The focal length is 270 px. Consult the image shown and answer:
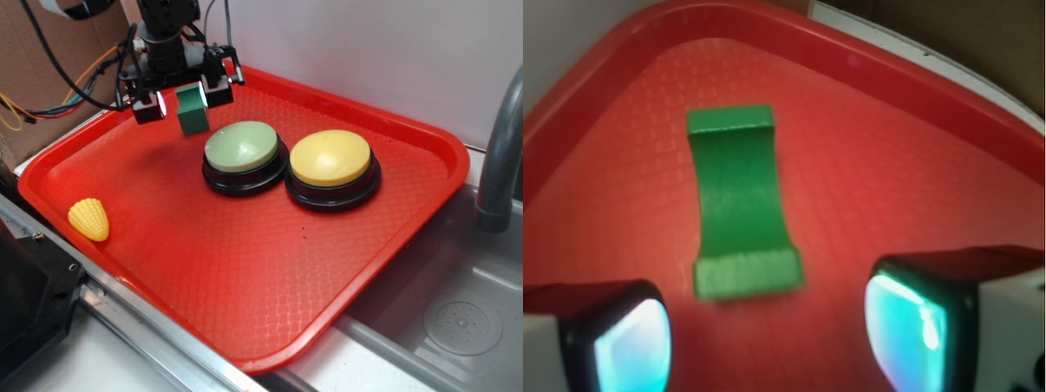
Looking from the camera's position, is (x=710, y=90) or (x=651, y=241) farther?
(x=710, y=90)

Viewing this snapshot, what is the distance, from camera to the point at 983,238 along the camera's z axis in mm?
114

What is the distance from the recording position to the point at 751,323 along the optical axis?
9.9cm

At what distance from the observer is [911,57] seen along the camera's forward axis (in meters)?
0.157

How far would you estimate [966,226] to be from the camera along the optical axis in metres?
0.115

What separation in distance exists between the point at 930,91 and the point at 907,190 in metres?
0.048

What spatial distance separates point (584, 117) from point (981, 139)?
190 millimetres

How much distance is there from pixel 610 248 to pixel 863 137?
0.398ft

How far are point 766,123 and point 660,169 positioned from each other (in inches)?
2.14

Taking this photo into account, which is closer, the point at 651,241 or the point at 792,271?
the point at 792,271

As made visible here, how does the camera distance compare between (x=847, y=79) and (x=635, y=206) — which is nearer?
(x=635, y=206)

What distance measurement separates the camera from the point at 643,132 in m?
0.124

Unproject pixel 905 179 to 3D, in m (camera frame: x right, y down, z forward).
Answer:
(0.061, -0.009, 0.122)

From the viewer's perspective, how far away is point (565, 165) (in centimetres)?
11.6

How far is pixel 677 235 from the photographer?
0.356ft

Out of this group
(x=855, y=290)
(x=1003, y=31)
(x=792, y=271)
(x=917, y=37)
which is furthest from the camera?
(x=917, y=37)

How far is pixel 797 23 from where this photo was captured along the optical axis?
0.127 meters

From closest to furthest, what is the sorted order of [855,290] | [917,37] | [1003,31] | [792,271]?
[792,271], [855,290], [1003,31], [917,37]

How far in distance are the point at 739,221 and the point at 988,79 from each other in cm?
18.0

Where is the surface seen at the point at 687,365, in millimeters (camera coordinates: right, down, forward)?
(-30, 59, 93)

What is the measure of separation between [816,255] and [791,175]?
36 mm

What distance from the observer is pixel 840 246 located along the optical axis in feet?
0.361

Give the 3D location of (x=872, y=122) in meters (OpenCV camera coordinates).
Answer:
(0.049, -0.038, 0.131)
